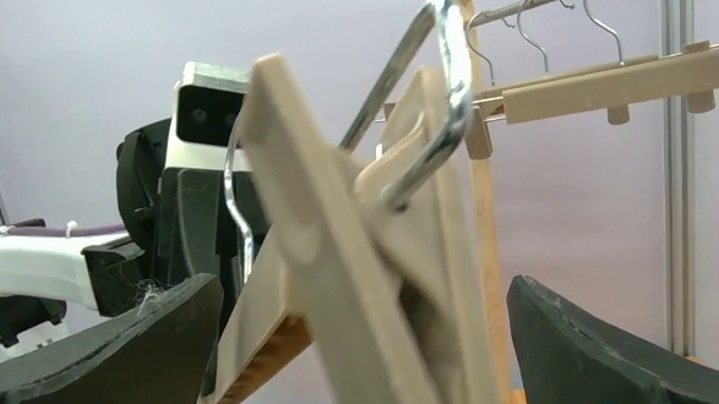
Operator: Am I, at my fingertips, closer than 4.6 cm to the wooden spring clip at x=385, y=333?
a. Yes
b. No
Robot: b
